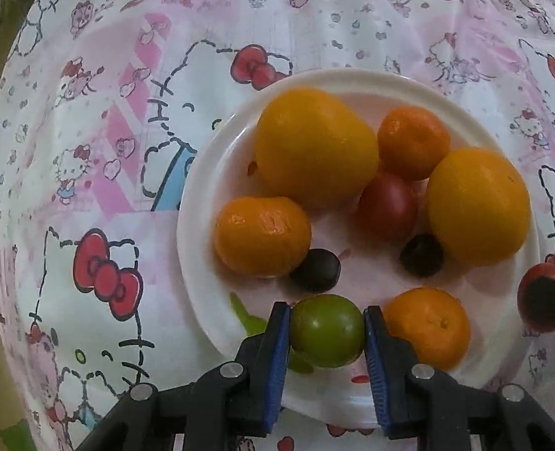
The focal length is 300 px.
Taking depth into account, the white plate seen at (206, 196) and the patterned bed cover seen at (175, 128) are 5.5 cm apart.
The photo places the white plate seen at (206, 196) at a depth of 14.7 cm.
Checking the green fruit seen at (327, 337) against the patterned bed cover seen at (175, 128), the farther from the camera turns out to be the patterned bed cover.
